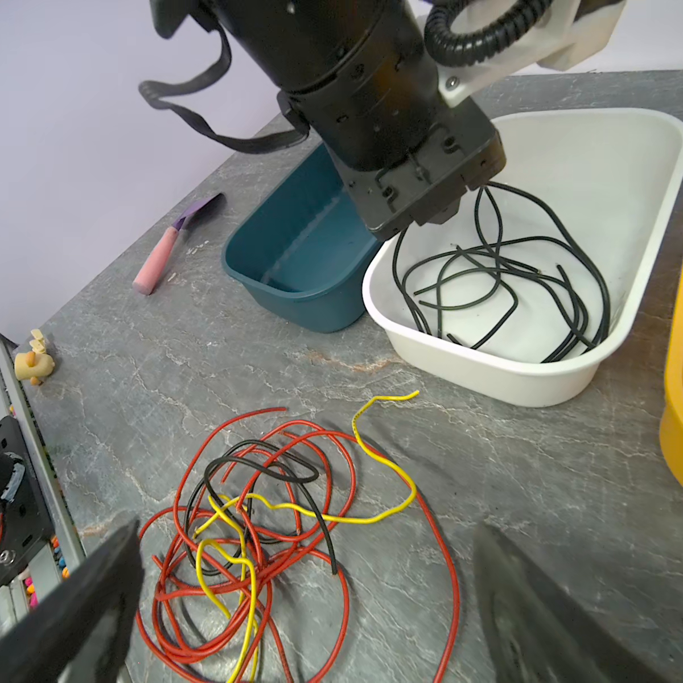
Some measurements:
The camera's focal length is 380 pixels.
If the goal is clearance from the white plastic tub at column 601, row 162, is the correct sideways move for the gripper right or left?
1) right
2) left

2)

To bring the teal bin at column 297, row 254 to the white plastic tub at column 601, row 162, should the robot move it toward the left or the right side of the image?
1) left
2) right

2)

